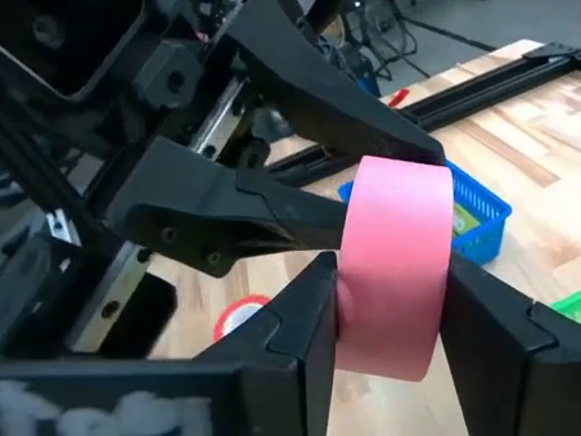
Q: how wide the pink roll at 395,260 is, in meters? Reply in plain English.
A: Side to side, the width of the pink roll at 395,260 is about 0.023m.
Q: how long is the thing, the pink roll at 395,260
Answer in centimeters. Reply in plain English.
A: From one end to the other, the pink roll at 395,260 is roughly 5.3cm.
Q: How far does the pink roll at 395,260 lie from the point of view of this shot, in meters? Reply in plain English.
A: The estimated depth of the pink roll at 395,260 from the camera is 0.092m.
